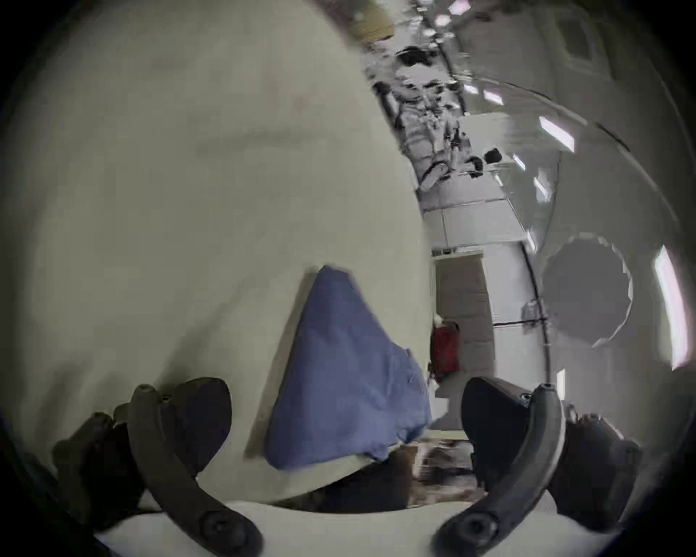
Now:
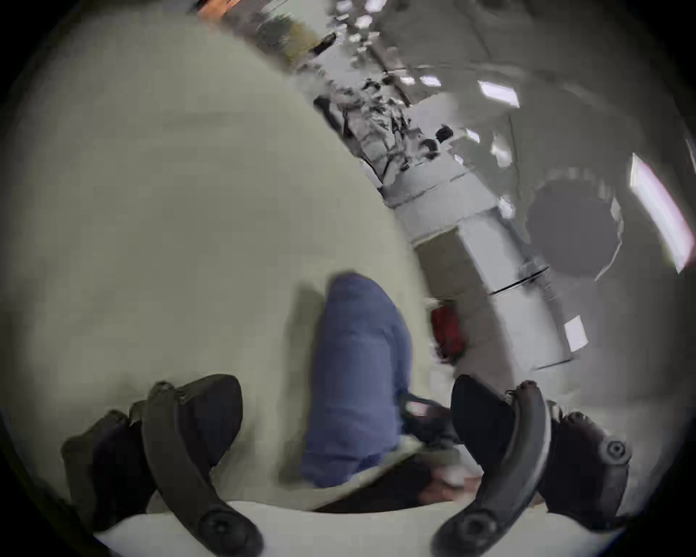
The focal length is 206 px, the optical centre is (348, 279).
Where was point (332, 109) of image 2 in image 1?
[390, 97]
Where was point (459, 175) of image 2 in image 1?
[495, 199]
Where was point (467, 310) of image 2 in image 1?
[467, 336]
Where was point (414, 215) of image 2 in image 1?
[442, 225]
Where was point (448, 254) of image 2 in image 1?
[465, 275]
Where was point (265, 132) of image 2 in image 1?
[347, 145]
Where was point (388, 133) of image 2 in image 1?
[437, 137]
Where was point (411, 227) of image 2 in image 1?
[436, 238]
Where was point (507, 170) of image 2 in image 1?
[542, 210]
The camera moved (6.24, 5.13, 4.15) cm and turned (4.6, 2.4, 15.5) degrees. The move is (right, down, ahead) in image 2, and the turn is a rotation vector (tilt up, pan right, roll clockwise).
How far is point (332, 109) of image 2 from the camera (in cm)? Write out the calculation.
Match in image 1: (390, 97)
Lens distortion: too large to triangulate
Depth by eye ≈ 268.6 cm
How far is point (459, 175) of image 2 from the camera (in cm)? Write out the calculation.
Match in image 1: (495, 199)
Lens distortion: too large to triangulate
Depth by eye ≈ 298.7 cm
